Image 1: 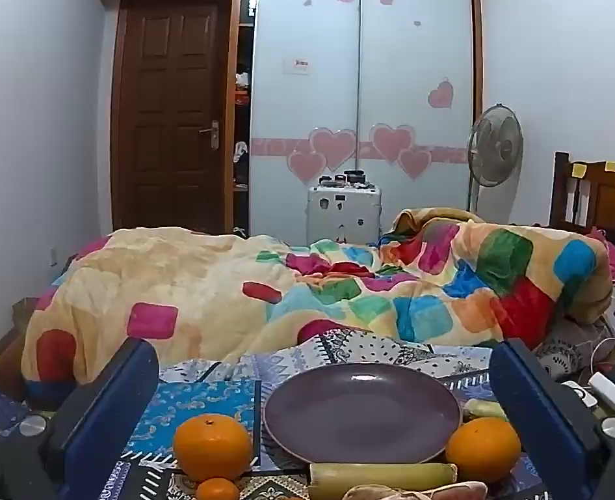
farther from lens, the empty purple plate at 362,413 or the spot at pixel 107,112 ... The spot at pixel 107,112
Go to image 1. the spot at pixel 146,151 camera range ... 8.5 feet
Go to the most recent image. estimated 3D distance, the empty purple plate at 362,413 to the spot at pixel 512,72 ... 7.2 feet
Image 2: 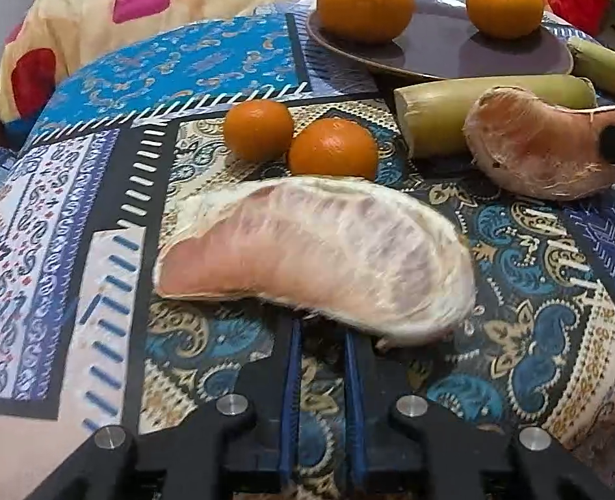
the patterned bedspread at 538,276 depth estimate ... 0.4 feet
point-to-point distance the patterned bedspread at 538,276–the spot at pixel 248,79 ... 0.7 feet
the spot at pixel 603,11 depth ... 1.5 feet
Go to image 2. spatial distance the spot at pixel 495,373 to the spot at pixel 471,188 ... 0.3 feet
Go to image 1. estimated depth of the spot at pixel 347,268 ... 3.7 feet
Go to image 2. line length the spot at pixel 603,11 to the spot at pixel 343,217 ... 2.4 feet
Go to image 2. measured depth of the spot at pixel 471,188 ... 0.6 feet
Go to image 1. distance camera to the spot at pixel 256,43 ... 6.7 feet
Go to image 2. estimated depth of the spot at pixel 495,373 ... 0.4 feet
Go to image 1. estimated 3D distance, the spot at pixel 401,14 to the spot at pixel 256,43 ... 2.9 feet
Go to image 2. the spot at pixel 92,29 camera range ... 1.5 feet
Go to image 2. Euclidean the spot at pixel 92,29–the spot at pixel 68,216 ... 1.6 feet
